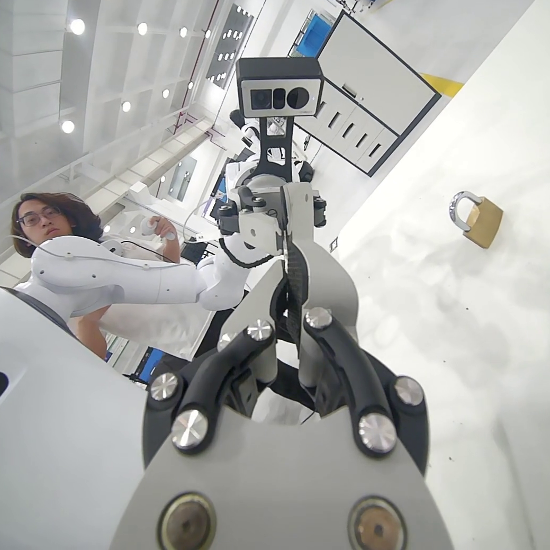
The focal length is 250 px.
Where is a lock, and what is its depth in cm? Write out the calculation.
Pixel: (478, 219)
Edge pixels: (463, 234), (486, 198)
Size in the image = √((486 - 463)² + (234 - 198)²) = 43 px
True size ≈ 4.5 cm
Distance from the camera = focal length × true size / size in the image = 250 × 4.5 / 43 = 26.2 cm
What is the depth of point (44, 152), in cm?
332.6
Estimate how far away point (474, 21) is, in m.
1.728
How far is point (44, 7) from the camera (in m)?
2.317
